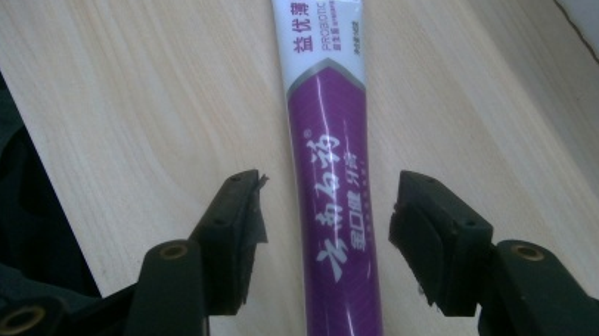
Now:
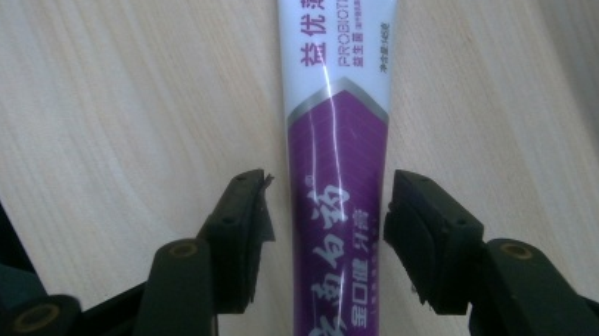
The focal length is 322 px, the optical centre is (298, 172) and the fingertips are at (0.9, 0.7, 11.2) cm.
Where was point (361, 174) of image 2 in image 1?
[348, 126]
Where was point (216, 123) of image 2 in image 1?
[230, 110]
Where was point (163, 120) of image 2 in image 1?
[187, 111]
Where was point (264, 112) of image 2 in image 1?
[268, 99]
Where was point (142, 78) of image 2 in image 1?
[171, 81]
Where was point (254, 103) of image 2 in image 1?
[259, 92]
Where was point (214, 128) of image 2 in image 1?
[229, 114]
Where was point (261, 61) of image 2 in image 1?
[264, 61]
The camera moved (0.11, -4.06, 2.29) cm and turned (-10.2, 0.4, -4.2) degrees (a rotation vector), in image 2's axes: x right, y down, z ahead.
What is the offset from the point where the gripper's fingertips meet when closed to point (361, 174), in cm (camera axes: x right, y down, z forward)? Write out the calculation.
Match in image 1: (348, 126)
Lens distortion: small
With the camera's turn undone = (348, 126) rotated by (10.2, -0.4, 4.2) degrees = (353, 69)
Parallax in y = 69 - 174 = -105 px
Pixels from centre = 69 - 172 = -103 px
Depth = (focal length * move down - pixels from centre * move ahead) / parallax = (322 * (-4.06) - (-103) * 2.29) / (-105) = (-1307.32 - (-235.87)) / (-105) = -1071.45 / (-105) = 10.2 cm
Right of the camera = (x - centre x) * depth / focal length = (361 - 298) * 10.2 / 322 = 2.0 cm
Down from the camera = (y - centre y) * depth / focal length = (174 - 172) * 10.2 / 322 = 0.1 cm
Offset = (right, down, depth) - fingertips = (2.0, 0.1, 10.2) - (0.9, 0.7, 11.2) = (1.1, -0.6, -1.0) cm
Between the fingers? yes
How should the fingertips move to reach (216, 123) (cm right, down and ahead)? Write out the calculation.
Match in image 1: (230, 110)
Lens distortion: small
With the camera's turn undone = (230, 110) rotated by (10.2, -0.4, 4.2) degrees = (231, 42)
Parallax in y = 42 - 123 = -81 px
Pixels from centre = 42 - 172 = -130 px
Depth = (focal length * move down - pixels from centre * move ahead) / parallax = (322 * (-4.06) - (-130) * 2.29) / (-81) = (-1307.32 - (-297.7)) / (-81) = -1009.62 / (-81) = 12.5 cm
Right of the camera = (x - centre x) * depth / focal length = (216 - 298) * 12.5 / 322 = -3.2 cm
Down from the camera = (y - centre y) * depth / focal length = (123 - 172) * 12.5 / 322 = -1.9 cm
Offset = (right, down, depth) - fingertips = (-3.2, -1.9, 12.5) - (0.9, 0.7, 11.2) = (-4.1, -2.6, 1.3) cm
Between the fingers? no
